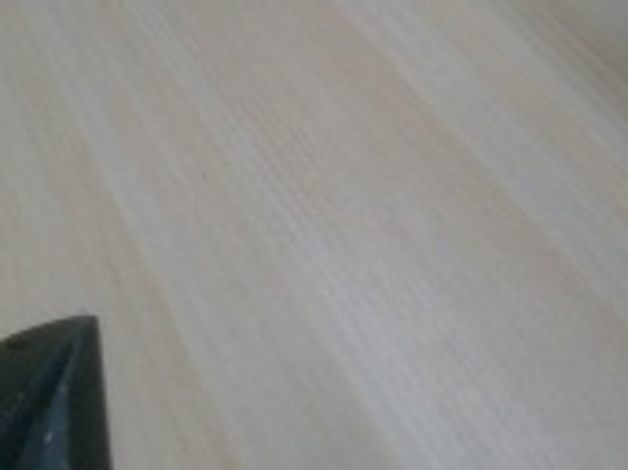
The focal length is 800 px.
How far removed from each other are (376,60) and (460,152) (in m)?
0.040

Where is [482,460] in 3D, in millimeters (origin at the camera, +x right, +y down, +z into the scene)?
(31, 42, 144)

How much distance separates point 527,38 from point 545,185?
0.177 feet

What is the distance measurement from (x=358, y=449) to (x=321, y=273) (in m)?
0.042

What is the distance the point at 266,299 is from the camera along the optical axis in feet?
0.559

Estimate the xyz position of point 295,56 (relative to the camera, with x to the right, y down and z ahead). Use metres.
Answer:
(-0.005, -0.048, 0.221)

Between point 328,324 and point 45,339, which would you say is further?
point 328,324

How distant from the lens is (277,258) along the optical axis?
0.178 metres

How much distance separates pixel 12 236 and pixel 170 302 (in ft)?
0.146

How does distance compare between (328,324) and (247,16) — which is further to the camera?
(247,16)

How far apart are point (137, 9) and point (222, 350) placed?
123 mm

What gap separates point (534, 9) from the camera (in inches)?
8.96

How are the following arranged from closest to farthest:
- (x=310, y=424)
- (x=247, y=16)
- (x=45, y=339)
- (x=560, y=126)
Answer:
(x=45, y=339)
(x=310, y=424)
(x=560, y=126)
(x=247, y=16)

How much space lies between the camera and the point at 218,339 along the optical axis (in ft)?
0.541

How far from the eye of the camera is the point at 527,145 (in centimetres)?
19.4

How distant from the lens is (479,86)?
0.685ft

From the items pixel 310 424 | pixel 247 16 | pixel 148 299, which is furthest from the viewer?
pixel 247 16

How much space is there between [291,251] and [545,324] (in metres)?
0.057

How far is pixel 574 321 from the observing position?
16.1 centimetres

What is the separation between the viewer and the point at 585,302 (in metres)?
0.164

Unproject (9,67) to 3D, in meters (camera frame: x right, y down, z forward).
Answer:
(-0.084, -0.046, 0.228)

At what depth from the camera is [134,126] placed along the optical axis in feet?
0.683

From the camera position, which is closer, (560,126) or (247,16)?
(560,126)
